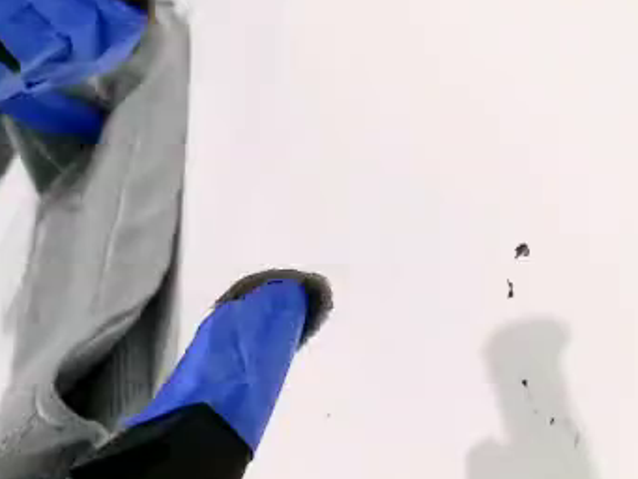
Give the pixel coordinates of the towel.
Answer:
[96,261]

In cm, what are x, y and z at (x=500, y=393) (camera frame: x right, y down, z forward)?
(3.7, 3.1, 17.0)

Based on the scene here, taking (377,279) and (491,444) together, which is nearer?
(491,444)

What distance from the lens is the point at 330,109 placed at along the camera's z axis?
0.918ft

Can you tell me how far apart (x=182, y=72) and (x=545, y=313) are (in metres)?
0.30

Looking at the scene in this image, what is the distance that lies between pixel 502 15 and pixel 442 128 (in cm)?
3.3

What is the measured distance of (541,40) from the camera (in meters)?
0.20

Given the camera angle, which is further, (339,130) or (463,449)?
(339,130)

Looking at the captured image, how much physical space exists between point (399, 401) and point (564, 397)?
48 mm

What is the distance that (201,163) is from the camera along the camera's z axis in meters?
0.36

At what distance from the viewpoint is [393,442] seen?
0.19 metres

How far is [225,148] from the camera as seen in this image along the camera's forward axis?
1.130 feet

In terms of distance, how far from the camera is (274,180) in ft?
0.96

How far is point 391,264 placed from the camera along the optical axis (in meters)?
0.22

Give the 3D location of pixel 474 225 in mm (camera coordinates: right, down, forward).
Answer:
(36, -3, 196)

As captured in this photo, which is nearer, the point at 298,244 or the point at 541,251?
the point at 541,251

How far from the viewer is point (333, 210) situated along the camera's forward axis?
9.90 inches

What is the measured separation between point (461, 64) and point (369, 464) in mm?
107
